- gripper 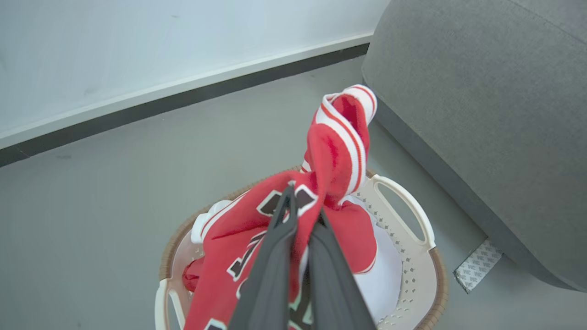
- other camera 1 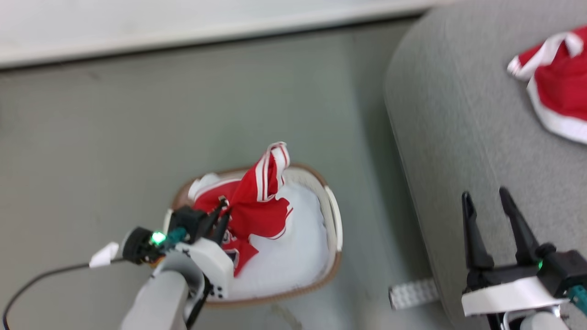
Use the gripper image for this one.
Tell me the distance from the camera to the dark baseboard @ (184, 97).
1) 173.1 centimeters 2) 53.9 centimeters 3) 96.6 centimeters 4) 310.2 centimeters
2
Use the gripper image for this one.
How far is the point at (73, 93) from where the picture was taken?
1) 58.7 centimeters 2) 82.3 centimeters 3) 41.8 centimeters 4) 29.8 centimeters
3
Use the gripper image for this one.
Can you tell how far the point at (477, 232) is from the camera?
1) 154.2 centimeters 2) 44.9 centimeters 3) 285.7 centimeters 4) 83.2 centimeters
2
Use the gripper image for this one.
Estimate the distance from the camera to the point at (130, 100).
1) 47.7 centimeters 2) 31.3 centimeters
1
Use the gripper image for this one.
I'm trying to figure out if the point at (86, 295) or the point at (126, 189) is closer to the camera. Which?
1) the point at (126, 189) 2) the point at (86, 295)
2
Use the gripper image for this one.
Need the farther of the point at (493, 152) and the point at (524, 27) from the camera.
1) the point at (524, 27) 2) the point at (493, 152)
2
